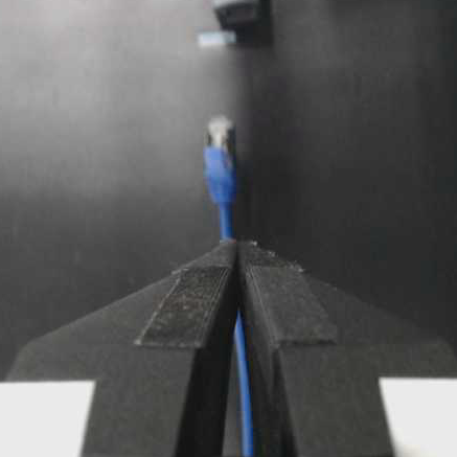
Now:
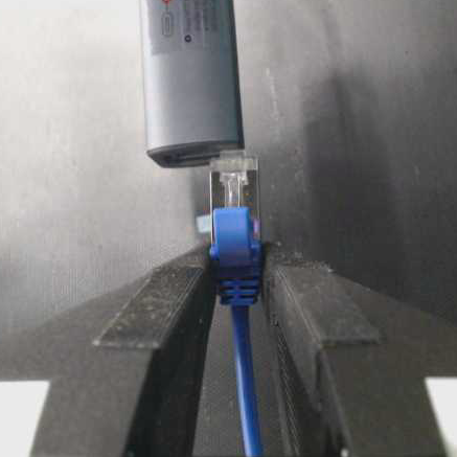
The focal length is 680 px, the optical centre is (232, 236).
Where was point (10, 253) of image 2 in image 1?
[55, 55]
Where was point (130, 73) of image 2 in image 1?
out of view
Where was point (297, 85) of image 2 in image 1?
out of view
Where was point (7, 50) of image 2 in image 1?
out of view
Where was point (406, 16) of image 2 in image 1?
out of view
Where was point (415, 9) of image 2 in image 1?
out of view
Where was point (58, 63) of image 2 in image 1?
out of view
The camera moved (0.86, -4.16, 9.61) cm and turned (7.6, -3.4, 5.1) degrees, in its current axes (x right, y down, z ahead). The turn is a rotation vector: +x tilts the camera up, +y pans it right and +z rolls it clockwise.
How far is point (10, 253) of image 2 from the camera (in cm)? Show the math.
Match in image 1: (55, 55)
Lens distortion: small
Without the rotation = (55, 55) rotated by (-7.6, 3.4, -5.1) degrees = (90, 164)
Parallax in y = 164 - 253 = -89 px
Pixels from centre = 164 - 236 = -72 px
Depth = (focal length * move down - pixels from centre * move ahead) / parallax = (680 * (-4.16) - (-72) * 9.61) / (-89) = (-2828.8 - (-691.92)) / (-89) = -2136.88 / (-89) = 24.0 cm
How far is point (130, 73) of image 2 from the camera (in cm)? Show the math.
Match in image 1: out of view, so can't triangulate
Depth ≈ 26.1 cm
